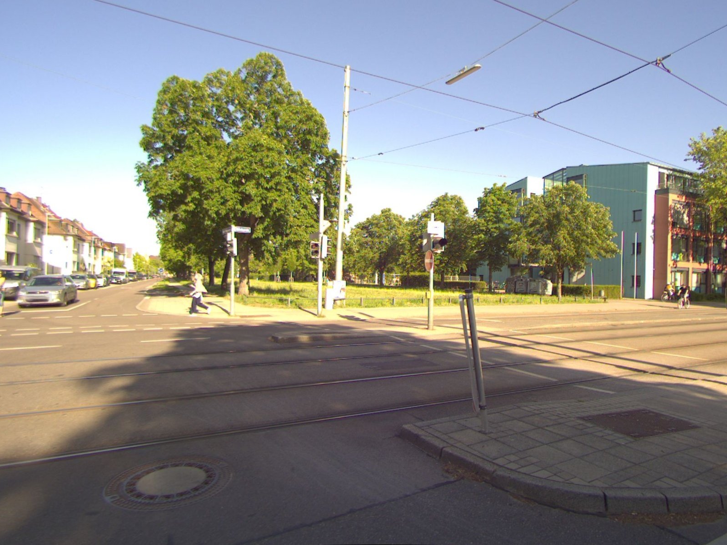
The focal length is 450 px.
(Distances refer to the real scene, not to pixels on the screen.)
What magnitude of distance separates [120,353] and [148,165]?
18.1 m

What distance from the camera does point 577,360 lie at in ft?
27.0

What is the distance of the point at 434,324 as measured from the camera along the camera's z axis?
562 inches

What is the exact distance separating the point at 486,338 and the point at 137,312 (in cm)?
1327

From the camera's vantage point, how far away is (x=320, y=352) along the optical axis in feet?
28.1

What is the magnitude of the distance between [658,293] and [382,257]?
1305 inches

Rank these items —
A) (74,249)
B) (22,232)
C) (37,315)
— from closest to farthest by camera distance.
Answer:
(37,315) < (22,232) < (74,249)

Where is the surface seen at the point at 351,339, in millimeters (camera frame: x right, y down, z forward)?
(-280, 1475, 10190)

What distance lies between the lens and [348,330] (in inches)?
462

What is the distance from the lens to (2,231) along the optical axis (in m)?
42.5

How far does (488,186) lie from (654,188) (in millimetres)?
16777

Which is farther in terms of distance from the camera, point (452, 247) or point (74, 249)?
point (74, 249)

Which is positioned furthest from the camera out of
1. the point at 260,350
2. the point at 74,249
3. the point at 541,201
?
the point at 74,249

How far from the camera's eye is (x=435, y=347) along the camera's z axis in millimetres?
9418

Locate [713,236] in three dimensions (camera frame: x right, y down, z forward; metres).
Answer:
(38.12, -3.79, 47.22)

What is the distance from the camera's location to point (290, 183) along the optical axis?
2409 centimetres

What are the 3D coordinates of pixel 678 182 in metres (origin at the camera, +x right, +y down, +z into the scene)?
(33.74, -9.27, 46.70)

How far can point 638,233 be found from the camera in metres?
44.2

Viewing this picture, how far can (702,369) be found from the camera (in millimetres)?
7467

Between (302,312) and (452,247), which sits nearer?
(302,312)

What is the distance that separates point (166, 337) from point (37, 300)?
14.4 meters

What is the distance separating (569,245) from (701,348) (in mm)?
24504

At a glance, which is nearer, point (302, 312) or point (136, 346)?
point (136, 346)
